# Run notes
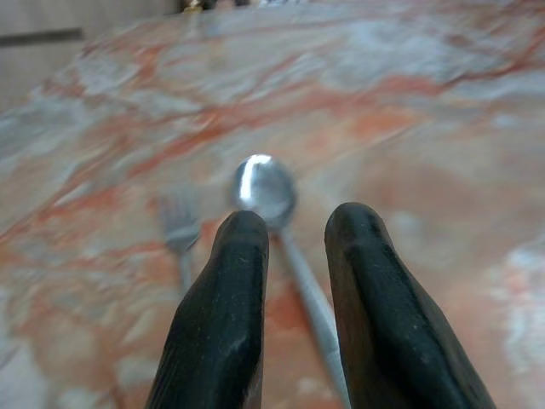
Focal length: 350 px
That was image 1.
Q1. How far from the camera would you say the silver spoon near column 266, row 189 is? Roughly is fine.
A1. 9 inches.

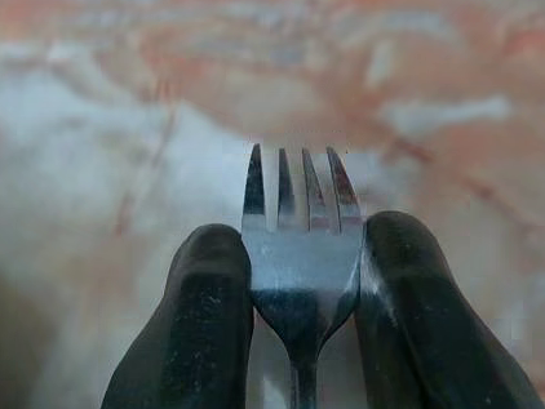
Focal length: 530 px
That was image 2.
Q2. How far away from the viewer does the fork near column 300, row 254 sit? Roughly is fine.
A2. 4 inches.

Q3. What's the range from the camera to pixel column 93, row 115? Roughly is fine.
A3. 6 inches.

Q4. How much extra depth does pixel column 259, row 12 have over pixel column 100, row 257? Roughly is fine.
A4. 2 inches.

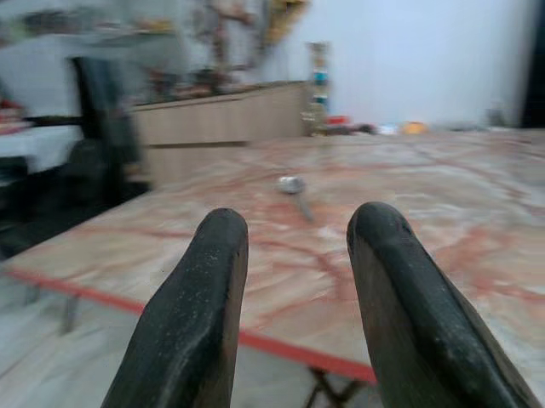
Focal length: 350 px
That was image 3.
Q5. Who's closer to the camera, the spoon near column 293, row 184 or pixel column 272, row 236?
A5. Pixel column 272, row 236.

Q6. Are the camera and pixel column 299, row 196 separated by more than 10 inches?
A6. Yes.

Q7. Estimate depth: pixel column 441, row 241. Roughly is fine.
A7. 17 inches.

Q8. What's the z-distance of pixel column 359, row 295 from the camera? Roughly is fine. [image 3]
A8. 4 inches.

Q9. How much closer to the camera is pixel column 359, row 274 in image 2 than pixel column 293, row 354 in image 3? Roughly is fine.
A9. 8 inches.

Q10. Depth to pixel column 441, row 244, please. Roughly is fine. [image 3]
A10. 16 inches.

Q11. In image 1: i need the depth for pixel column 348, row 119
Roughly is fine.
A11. 12 inches.

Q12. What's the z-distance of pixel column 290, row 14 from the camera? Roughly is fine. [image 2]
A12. 7 inches.

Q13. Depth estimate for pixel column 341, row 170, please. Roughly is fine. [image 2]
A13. 5 inches.

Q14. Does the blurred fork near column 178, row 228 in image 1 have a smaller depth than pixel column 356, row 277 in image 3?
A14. No.

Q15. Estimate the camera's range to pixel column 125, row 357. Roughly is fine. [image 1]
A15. 7 inches.

